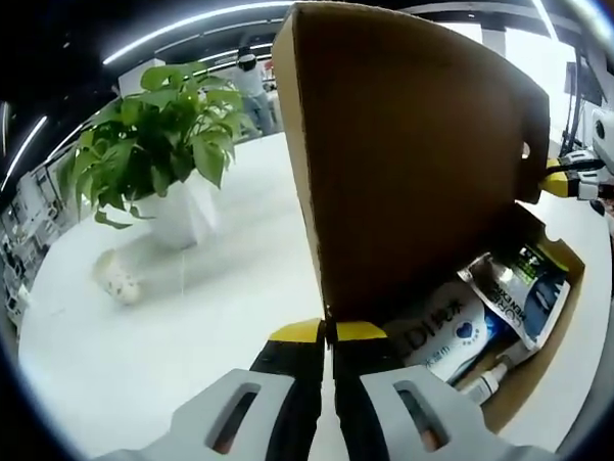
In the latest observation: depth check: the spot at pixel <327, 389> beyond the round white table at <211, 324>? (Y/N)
N
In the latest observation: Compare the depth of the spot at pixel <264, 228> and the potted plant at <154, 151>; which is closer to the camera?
the potted plant at <154, 151>
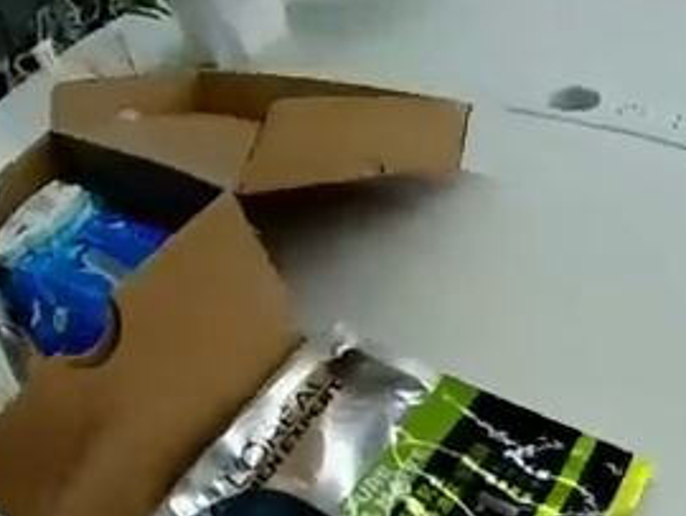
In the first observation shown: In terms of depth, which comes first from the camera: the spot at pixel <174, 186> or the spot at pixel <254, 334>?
Pretty sure it's the spot at pixel <254, 334>.
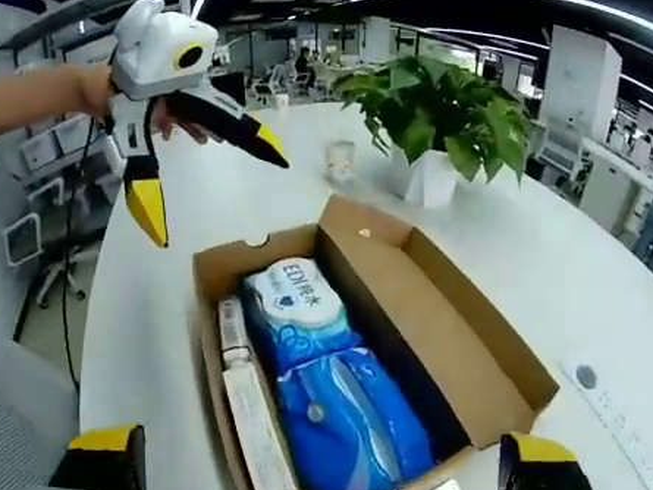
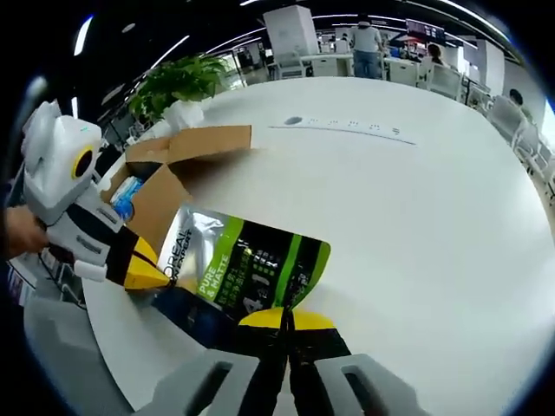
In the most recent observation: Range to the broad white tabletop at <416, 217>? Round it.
Roughly 6 inches from the viewpoint.
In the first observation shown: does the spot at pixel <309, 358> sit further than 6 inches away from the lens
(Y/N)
N
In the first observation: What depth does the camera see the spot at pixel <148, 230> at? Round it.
That's 17 inches.
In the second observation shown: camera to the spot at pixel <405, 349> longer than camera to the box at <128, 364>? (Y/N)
Y
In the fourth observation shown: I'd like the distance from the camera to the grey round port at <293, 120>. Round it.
Roughly 14 inches.
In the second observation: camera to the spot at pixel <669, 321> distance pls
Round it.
I'd say 8 inches.
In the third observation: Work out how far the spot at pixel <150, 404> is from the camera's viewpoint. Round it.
10 inches or so.
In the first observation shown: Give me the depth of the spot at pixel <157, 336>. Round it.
I'd estimate 9 inches.
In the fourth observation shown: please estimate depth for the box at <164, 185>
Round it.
Its depth is about 7 inches.
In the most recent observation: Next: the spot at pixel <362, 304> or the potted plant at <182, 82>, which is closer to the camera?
The spot at pixel <362, 304> is closer.
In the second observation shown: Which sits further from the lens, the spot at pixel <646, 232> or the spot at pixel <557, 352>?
My answer is the spot at pixel <646, 232>.
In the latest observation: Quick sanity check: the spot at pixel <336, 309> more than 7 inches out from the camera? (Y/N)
N
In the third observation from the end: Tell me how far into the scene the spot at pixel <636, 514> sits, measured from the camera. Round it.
Estimated at 6 inches.
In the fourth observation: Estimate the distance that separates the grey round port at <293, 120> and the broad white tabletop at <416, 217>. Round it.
Just about 12 inches.
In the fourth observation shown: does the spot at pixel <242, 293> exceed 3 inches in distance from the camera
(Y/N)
Y
